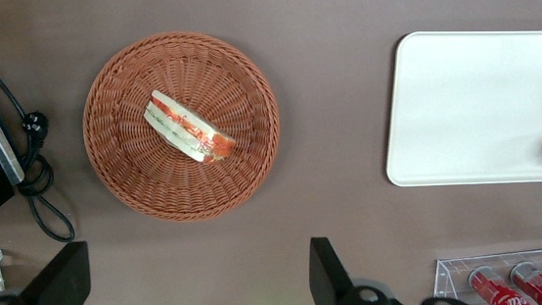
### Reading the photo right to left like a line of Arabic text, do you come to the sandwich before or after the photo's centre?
after

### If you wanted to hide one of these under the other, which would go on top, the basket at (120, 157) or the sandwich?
the basket

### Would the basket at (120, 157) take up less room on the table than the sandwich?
no

